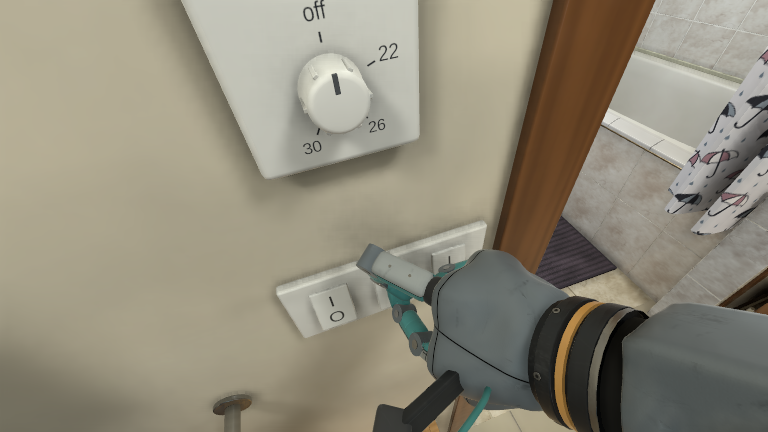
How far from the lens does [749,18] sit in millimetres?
1373

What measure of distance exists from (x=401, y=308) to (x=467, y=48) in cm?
20.0

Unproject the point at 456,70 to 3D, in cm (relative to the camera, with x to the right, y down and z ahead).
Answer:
(4.5, -9.1, 19.3)

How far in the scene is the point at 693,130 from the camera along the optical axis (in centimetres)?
160.6

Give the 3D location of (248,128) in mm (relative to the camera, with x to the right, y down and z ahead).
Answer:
(-69, -44, 157)

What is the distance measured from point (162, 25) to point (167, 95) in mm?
31

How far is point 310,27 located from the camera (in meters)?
0.137

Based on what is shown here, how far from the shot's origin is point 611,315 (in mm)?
128

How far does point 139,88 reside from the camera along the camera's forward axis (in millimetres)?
147

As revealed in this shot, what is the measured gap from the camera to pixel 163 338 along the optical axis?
268 millimetres

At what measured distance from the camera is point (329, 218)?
9.41 inches

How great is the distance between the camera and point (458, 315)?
165mm

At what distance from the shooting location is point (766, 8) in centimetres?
131.8

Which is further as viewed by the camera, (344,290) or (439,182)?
(344,290)

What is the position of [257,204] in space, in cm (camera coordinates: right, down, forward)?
(-8.6, -0.8, 21.0)

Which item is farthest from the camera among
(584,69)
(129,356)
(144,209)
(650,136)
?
(650,136)

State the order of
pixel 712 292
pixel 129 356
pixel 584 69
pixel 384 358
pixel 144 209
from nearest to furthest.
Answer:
pixel 144 209
pixel 584 69
pixel 129 356
pixel 384 358
pixel 712 292

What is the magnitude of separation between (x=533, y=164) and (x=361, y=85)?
17.9 centimetres

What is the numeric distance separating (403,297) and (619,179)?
5.142ft

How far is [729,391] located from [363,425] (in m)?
0.699

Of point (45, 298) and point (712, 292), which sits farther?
point (712, 292)

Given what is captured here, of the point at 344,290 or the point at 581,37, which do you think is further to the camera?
the point at 344,290

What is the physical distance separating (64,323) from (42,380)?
3.24 inches
